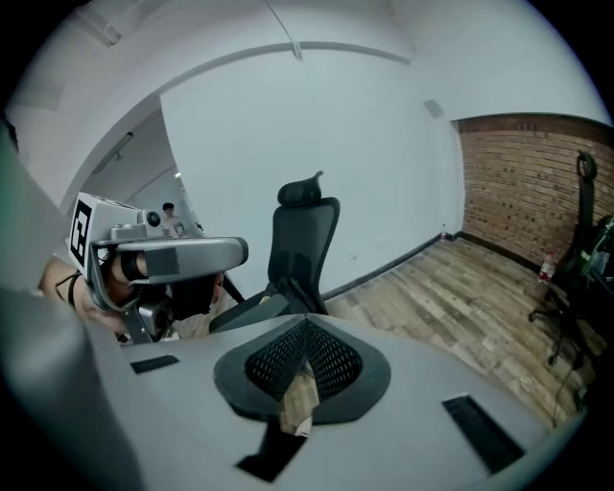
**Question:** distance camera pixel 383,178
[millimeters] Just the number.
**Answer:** 1045

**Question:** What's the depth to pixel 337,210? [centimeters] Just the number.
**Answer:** 61.8

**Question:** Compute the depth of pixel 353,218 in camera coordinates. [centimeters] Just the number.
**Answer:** 110.6

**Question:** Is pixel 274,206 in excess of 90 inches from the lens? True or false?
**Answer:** False

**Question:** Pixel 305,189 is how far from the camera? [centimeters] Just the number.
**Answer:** 80.4

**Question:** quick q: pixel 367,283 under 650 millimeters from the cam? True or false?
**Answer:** False

